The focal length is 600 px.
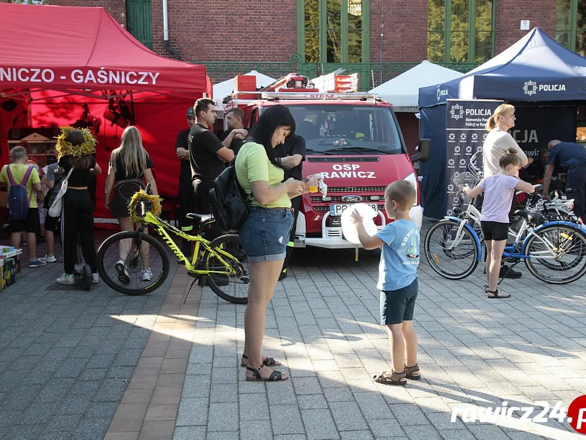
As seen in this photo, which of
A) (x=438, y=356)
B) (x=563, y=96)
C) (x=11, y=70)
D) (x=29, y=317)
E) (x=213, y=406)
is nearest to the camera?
(x=213, y=406)

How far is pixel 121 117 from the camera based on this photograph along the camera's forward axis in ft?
37.4

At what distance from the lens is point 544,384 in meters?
4.32

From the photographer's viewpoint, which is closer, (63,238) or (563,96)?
(63,238)

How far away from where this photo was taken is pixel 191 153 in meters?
7.05

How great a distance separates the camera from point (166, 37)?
55.1 ft

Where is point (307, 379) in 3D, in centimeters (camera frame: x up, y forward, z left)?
(-117, 442, -10)

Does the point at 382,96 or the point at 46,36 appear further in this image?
the point at 382,96

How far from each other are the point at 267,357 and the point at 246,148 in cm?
164

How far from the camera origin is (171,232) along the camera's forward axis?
681cm

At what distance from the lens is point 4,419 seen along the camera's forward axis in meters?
3.78

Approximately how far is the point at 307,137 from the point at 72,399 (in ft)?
17.6

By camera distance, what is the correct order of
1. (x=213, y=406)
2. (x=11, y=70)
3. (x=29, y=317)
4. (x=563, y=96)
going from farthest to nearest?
(x=563, y=96) → (x=11, y=70) → (x=29, y=317) → (x=213, y=406)

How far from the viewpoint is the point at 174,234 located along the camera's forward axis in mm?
6880

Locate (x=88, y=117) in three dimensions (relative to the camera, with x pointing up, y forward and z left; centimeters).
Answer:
(200, 1162, 398)

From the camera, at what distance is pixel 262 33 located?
17206 millimetres

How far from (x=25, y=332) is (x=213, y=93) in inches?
380

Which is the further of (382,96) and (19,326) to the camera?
(382,96)

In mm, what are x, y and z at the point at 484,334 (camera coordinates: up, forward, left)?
(-1034, 5472, -1729)

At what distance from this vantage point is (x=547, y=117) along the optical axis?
12.7 meters

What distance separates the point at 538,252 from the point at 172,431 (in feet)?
17.3

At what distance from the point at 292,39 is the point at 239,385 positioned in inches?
573

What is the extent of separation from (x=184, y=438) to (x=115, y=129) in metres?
9.08
